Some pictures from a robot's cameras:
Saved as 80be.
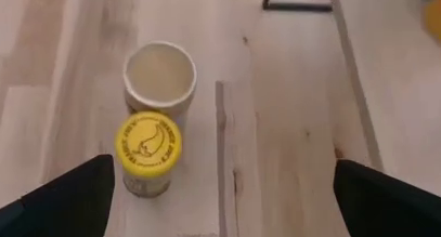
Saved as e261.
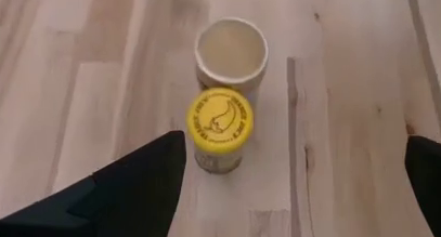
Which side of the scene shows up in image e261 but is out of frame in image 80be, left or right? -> Left.
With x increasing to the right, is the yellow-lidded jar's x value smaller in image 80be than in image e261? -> Yes.
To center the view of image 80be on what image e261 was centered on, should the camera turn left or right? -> Left.
